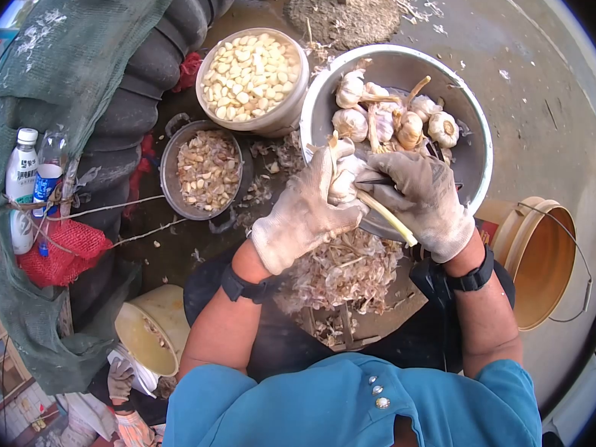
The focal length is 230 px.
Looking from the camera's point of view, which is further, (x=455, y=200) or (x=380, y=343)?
(x=380, y=343)

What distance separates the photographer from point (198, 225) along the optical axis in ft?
2.610

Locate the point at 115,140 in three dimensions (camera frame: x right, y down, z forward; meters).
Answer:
(-0.398, -0.185, 0.369)

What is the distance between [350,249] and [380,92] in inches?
16.25

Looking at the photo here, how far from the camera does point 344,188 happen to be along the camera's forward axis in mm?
239

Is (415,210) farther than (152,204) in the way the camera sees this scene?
No

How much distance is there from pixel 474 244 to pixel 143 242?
3.590ft

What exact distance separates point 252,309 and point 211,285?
88 millimetres

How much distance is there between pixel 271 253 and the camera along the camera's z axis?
0.746 feet

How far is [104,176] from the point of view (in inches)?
14.90

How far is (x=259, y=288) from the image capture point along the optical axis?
0.249 metres

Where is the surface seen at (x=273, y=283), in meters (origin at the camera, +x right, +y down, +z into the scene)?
(-0.028, 0.069, 0.262)

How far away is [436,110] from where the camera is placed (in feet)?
1.007

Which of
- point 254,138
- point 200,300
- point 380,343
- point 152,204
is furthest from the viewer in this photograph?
point 152,204

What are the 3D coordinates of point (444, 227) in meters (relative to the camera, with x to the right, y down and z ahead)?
(0.142, 0.004, 0.194)

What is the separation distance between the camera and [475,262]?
19.4 centimetres

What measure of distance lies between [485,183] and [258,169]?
0.610 meters

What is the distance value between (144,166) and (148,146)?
8.2 cm

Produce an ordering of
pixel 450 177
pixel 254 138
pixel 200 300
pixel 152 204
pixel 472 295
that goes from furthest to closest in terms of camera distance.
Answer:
pixel 152 204 → pixel 254 138 → pixel 200 300 → pixel 472 295 → pixel 450 177

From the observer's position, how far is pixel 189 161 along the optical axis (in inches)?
25.61

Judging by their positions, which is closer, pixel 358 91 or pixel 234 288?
pixel 234 288

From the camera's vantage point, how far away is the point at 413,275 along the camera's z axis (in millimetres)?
255

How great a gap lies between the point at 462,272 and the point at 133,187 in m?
0.994
